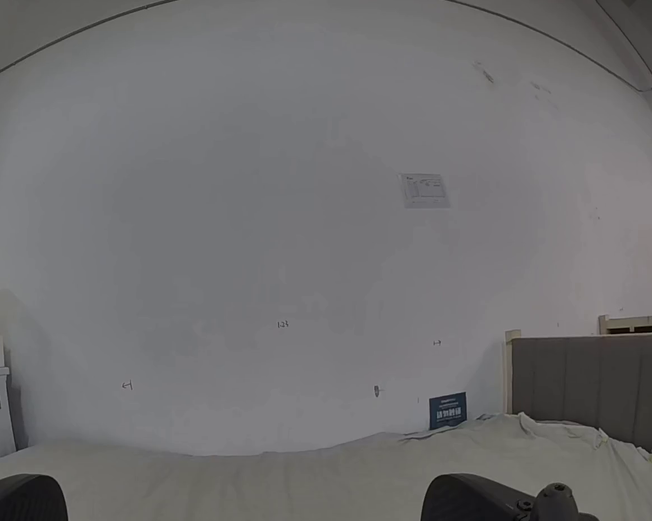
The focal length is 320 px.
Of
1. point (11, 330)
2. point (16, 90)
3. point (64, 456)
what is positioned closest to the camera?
point (64, 456)

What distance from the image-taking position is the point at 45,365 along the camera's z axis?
957mm

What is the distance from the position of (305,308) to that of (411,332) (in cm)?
43.0

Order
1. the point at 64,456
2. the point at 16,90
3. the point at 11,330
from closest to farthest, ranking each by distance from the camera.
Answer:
the point at 64,456
the point at 11,330
the point at 16,90

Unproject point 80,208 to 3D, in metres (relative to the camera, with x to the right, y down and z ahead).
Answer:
(-1.089, -0.292, 1.154)

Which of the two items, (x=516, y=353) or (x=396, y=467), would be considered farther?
(x=516, y=353)

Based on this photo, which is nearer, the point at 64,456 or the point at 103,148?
the point at 64,456

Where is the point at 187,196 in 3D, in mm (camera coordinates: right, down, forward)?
(-556, -281, 1230)

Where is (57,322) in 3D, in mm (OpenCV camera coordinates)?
(-1149, 231, 1015)

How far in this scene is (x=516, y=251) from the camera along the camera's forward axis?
4.589 ft

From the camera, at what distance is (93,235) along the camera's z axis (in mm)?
1134

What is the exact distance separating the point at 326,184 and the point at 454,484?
1.308 m

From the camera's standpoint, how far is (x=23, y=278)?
3.386 feet

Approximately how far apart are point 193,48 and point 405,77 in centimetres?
113.5

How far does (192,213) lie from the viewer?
1.215 m

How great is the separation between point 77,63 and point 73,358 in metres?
1.843

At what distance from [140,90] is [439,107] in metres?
1.521

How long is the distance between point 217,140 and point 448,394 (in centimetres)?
144.7

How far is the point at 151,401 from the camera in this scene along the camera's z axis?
100.7cm

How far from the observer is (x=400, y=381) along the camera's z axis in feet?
3.850

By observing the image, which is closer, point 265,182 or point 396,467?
point 396,467

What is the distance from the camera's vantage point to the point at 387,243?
129.9 centimetres

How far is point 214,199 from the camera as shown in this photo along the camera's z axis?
4.072ft
